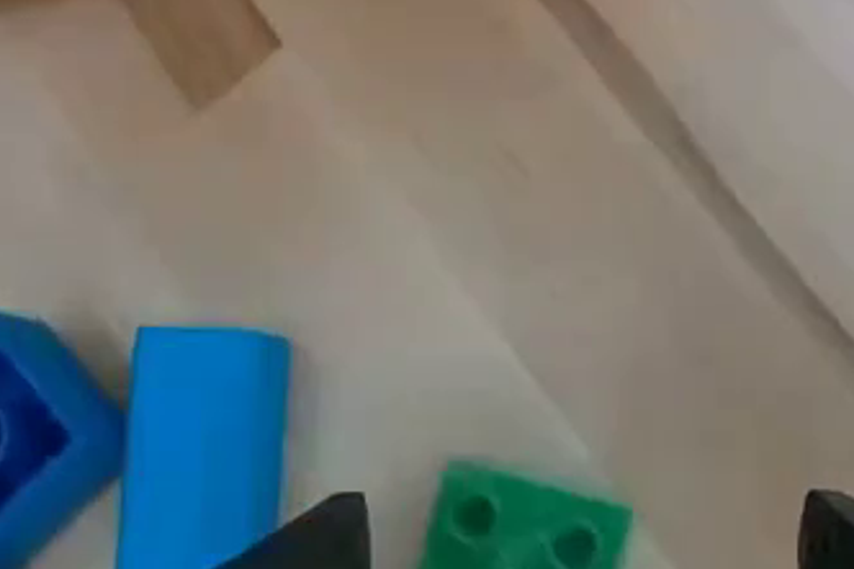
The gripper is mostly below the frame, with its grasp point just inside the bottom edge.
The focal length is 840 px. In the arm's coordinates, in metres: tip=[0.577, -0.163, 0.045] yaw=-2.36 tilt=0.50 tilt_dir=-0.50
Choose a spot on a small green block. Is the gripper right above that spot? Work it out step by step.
Small green block: at (520, 562)
Going straight down, the gripper lands at: (617, 528)
Gap right in the image ≈ -0.016 m
Gap up in the image ≈ -0.006 m
Image right, in the arm's axes = (cos(yaw), sin(yaw)) = (cos(-2.36), sin(-2.36)) = (-0.710, -0.704)
Image up, in the arm's axes = (-sin(yaw), cos(yaw)) = (0.704, -0.710)
Move = gap right × image right + gap up × image up = -0.016 × (-0.710, -0.704) + (-0.006) × (0.704, -0.710) = (0.007, 0.016) m
Goal = tip + move = (0.577, -0.163) + (0.007, 0.016) = (0.584, -0.147) m
Length of the move = √(0.007² + 0.016²) = 0.017 m
Lined up (within 0.02 m)? 0.017 < 0.02, so yes
